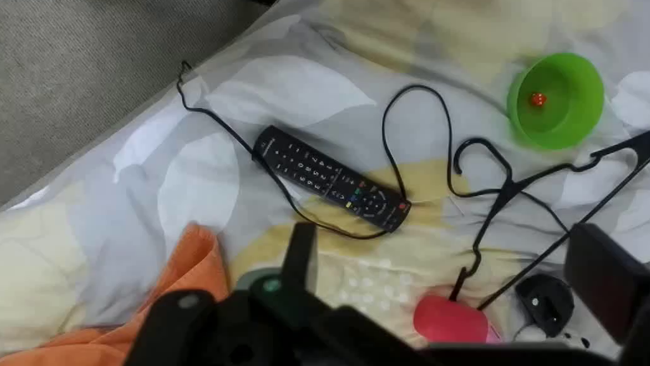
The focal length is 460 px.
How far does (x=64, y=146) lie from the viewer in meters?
1.27

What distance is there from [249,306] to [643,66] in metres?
0.69

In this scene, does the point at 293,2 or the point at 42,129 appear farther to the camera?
the point at 42,129

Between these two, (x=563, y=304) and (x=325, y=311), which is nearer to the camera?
(x=325, y=311)

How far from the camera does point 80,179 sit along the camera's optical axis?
1.862 feet

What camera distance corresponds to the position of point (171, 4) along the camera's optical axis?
1217 mm

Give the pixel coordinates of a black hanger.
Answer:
(508,189)

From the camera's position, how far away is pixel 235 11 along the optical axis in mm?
1236

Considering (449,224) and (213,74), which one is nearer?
(213,74)

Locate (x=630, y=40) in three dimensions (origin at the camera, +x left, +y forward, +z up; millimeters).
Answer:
(-400, 591, 187)

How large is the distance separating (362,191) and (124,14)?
94.0 centimetres

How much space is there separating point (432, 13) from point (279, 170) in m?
0.26

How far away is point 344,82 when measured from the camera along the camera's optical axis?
56.2 centimetres

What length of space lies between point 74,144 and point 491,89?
1.11 m

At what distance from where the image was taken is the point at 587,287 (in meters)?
0.14

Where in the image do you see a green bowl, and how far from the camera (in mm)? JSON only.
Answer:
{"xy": [556, 100], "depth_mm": 603}

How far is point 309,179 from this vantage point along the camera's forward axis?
1.876ft

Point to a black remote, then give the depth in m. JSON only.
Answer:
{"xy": [333, 180], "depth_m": 0.576}

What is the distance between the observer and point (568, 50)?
586 millimetres

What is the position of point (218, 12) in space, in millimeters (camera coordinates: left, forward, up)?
(273, 1233, 442)
